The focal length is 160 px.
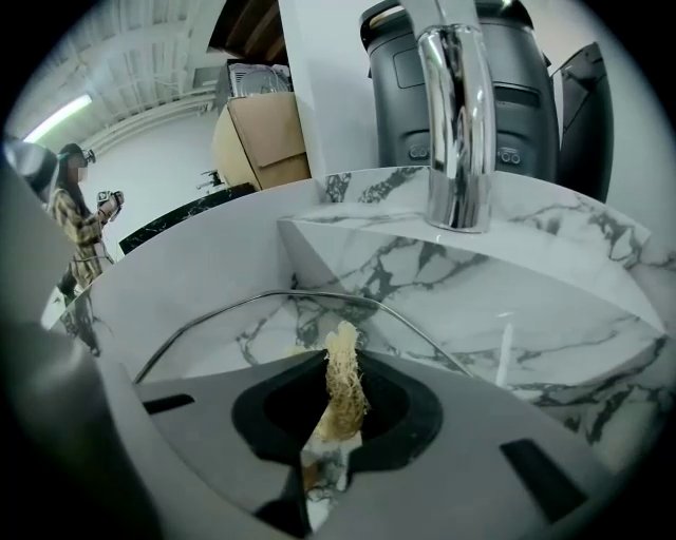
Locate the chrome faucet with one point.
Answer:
(456,115)

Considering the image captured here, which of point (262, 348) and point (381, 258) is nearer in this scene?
point (381, 258)

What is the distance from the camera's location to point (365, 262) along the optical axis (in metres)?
0.127

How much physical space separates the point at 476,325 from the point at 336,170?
0.625m

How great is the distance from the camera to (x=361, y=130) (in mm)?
552

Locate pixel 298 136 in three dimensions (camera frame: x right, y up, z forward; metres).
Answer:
(-0.153, 0.498, 0.475)

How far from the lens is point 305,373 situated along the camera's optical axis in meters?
0.076

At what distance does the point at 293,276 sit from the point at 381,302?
0.158m

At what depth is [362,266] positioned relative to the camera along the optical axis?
13.3 centimetres

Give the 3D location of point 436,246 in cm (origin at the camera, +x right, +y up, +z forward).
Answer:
(5.4, 1.4, 8.1)

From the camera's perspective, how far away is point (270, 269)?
21.5cm

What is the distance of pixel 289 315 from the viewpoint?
22.4 cm

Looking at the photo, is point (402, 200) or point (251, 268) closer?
point (402, 200)

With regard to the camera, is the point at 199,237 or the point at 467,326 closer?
the point at 467,326

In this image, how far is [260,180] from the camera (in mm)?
478

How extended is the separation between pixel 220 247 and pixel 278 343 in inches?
5.34

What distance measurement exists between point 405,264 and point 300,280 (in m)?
0.177

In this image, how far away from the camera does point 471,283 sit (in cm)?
7.5
